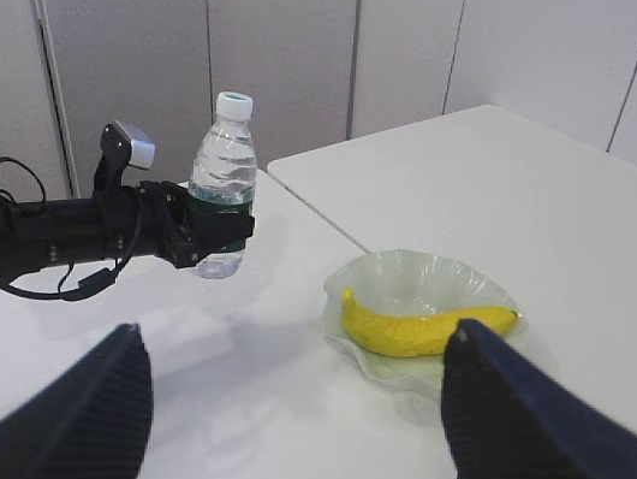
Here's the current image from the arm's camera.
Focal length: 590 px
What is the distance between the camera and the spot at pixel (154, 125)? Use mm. Around 1522mm.
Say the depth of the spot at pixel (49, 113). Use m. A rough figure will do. 1.33m, roughly.
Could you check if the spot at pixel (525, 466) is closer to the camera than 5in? Yes
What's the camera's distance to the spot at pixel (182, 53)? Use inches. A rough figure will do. The camera is 58in from the spot at pixel (182, 53).
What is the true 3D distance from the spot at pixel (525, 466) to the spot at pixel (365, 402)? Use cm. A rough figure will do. I'd say 54cm.
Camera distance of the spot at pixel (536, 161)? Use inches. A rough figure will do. I'd say 43in.
